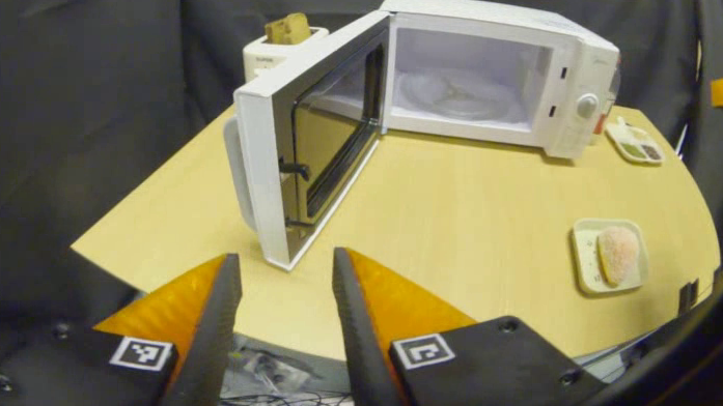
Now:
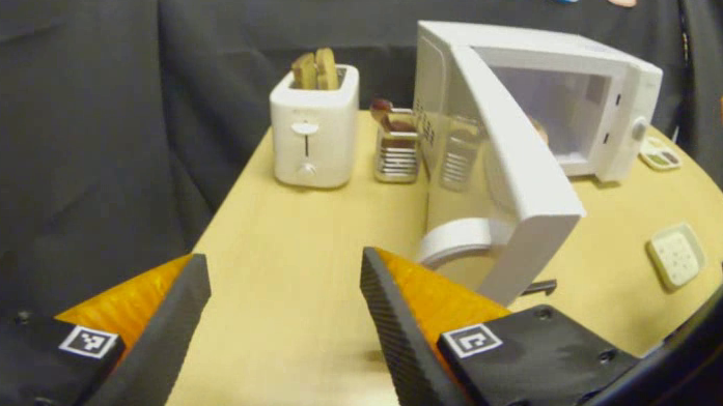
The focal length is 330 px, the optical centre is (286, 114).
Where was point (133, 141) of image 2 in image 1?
[154, 86]
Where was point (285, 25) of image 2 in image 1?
out of view
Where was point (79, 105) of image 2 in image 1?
[111, 55]
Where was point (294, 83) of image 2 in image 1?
[266, 39]
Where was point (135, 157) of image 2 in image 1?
[155, 99]
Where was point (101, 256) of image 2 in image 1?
[117, 175]
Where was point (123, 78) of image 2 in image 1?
[149, 35]
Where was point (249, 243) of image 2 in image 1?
[210, 155]
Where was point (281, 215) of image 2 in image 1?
hidden
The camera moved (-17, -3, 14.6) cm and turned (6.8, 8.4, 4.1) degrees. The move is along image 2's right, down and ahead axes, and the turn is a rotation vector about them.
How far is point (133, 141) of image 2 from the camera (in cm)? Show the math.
Match in image 1: (154, 86)
Lens distortion: too large to triangulate
Depth ≈ 74.8 cm
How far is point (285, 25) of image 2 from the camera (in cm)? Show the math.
Match in image 1: out of view, so can't triangulate
Depth ≈ 81.9 cm
